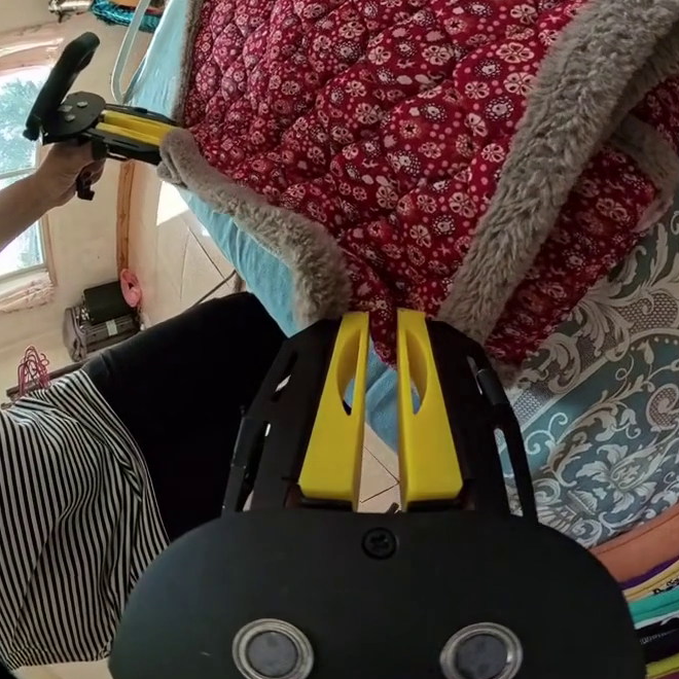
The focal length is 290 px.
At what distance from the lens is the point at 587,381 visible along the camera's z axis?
15.8 centimetres

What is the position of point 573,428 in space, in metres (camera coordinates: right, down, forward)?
(0.182, 0.075, 0.174)

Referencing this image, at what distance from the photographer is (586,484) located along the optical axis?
0.180m

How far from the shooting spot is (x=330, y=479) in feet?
0.210

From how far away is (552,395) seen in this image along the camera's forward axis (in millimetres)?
182

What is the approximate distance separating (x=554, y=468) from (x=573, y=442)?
0.034m

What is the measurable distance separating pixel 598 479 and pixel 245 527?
11.38 inches

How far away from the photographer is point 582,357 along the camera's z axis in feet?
0.522

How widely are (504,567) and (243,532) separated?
51mm

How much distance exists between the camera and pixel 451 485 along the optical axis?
60 mm

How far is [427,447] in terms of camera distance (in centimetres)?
6.8

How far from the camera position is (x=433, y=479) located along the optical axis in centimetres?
6.1

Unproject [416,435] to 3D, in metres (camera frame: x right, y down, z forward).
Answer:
(0.019, 0.025, 0.071)

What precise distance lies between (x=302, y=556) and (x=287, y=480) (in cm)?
2.0

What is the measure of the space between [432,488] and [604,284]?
0.187 m

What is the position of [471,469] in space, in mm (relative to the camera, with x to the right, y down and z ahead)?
(31, 32, 61)

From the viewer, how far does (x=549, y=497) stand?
204mm
